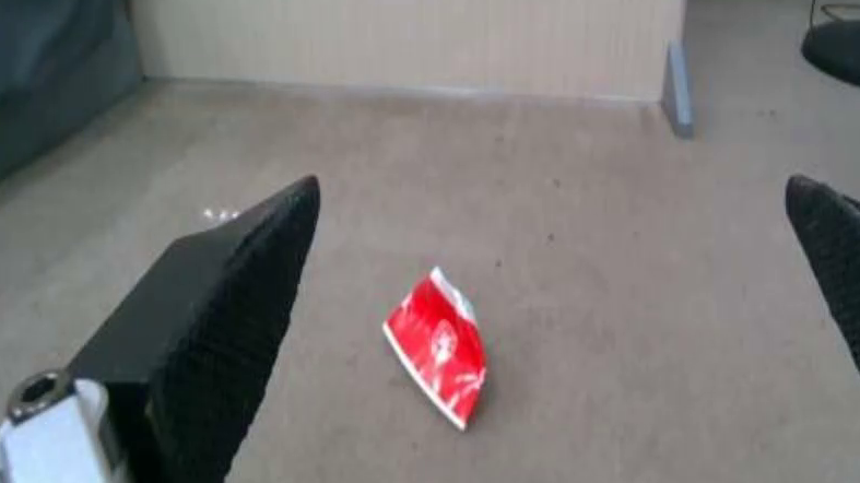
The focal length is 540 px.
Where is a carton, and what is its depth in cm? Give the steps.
Location: (439, 348)
Edges: (405, 299), (481, 390)
Size in the image = √((481 − 405)² + (390 − 299)²) = 119 px
True size ≈ 12.9 cm
Depth = focal length × true size / size in the image = 540 × 12.9 / 119 = 58.5 cm
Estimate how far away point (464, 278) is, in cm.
74.1
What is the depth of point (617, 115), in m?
1.15
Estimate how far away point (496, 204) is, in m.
0.88
